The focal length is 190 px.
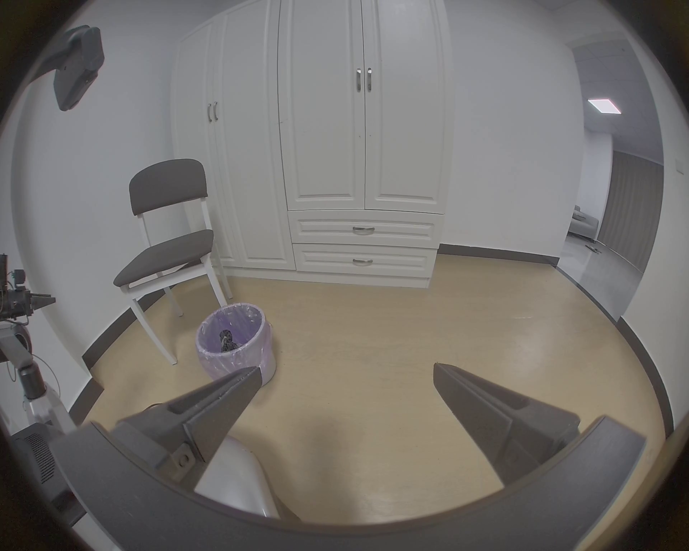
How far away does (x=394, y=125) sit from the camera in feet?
2.16

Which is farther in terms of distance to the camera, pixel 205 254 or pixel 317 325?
pixel 317 325

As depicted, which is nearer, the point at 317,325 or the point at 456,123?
the point at 317,325

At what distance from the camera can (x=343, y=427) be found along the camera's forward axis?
459 millimetres

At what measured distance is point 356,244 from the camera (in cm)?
97.4

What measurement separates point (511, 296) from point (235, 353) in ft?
4.83

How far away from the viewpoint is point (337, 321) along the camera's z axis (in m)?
0.86

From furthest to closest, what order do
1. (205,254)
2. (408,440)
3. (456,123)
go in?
1. (456,123)
2. (205,254)
3. (408,440)

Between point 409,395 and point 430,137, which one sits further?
point 430,137

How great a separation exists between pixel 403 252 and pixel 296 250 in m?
0.60

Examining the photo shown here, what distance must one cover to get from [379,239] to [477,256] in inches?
44.24

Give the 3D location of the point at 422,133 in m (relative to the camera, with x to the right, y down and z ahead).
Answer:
(0.340, -0.620, 0.655)

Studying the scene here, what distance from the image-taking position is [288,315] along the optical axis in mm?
897

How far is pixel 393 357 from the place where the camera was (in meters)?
0.68

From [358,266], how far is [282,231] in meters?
0.47

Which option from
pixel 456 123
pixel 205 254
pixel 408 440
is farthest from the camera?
pixel 456 123

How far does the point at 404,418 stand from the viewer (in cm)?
47.2

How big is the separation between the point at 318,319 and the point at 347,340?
0.611 feet

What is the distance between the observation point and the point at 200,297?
101.1 centimetres

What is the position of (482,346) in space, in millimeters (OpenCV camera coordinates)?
(608, 310, 672)

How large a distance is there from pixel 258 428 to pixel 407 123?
1261 millimetres

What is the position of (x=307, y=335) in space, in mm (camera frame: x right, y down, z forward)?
(-162, 259, 786)

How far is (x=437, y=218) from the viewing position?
2.743ft
